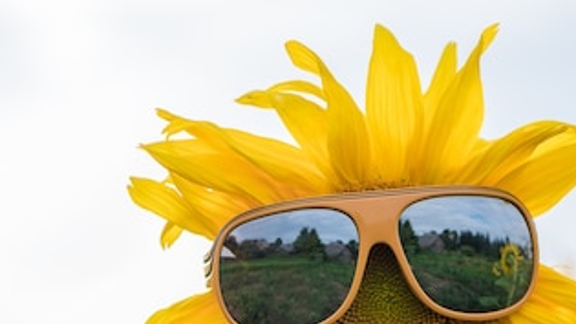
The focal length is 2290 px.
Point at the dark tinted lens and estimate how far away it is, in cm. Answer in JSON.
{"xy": [288, 270], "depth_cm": 98.6}
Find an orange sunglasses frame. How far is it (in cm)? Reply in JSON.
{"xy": [370, 235], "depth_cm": 98.2}
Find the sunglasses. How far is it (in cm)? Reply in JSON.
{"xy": [339, 249], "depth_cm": 98.4}
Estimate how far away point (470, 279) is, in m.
1.002
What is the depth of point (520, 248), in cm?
98.7
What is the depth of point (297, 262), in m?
0.984
